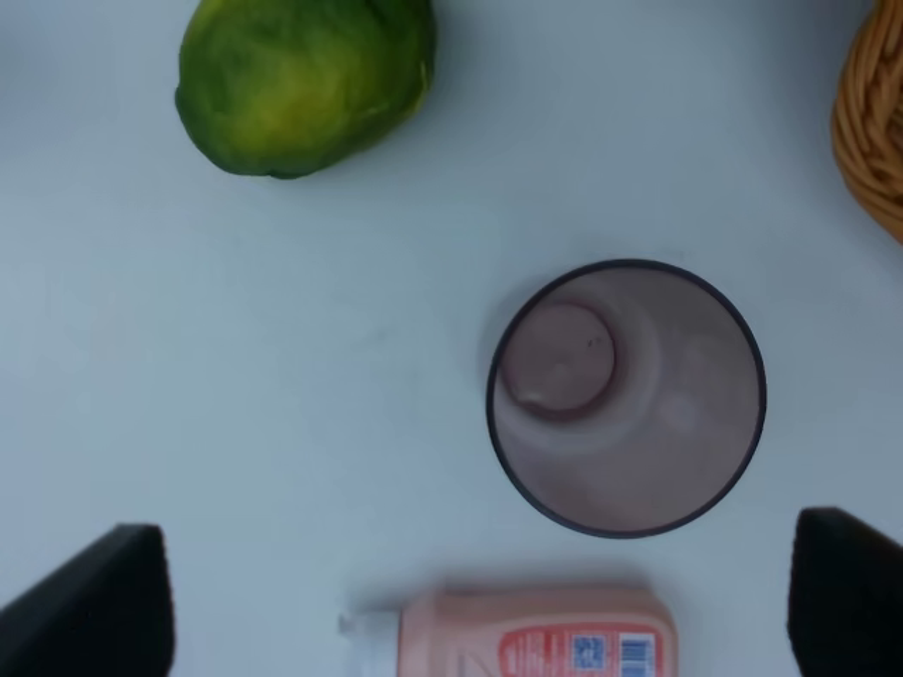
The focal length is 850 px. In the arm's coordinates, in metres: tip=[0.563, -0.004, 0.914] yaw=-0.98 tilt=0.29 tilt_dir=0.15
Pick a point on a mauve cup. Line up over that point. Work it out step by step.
Mauve cup: at (625, 395)
Spot straight below the gripper: (394, 362)
Gap right in the image: about 0.079 m
Gap up in the image: about -0.011 m
Image right, in the arm's axes = (cos(yaw), sin(yaw)) = (cos(-0.98), sin(-0.98)) = (0.557, -0.830)
Image up, in the arm's axes = (-sin(yaw), cos(yaw)) = (0.830, 0.557)
Move = gap right * image right + gap up * image up = 0.079 * (0.557, -0.830) + (-0.011) * (0.830, 0.557) = (0.035, -0.072) m
Target = tip + move = (0.563, -0.004) + (0.035, -0.072) = (0.598, -0.076) m
Length of the move = sqrt(0.035^2 + (-0.072)^2) = 0.080 m
Lined up already (within 0.02 m)? 0.080 >= 0.02, so no
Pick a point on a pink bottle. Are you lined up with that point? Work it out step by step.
Pink bottle: at (553, 633)
Spot straight below the gripper: (394, 362)
Gap right in the image: about 0.050 m
Gap up in the image: about -0.089 m
Image right, in the arm's axes = (cos(yaw), sin(yaw)) = (cos(-0.98), sin(-0.98)) = (0.557, -0.830)
Image up, in the arm's axes = (-sin(yaw), cos(yaw)) = (0.830, 0.557)
Move = gap right * image right + gap up * image up = 0.050 * (0.557, -0.830) + (-0.089) * (0.830, 0.557) = (-0.046, -0.091) m
Target = tip + move = (0.563, -0.004) + (-0.046, -0.091) = (0.517, -0.095) m
Length of the move = sqrt((-0.046)^2 + (-0.091)^2) = 0.102 m
Lined up (within 0.02 m)? 0.102 >= 0.02, so no
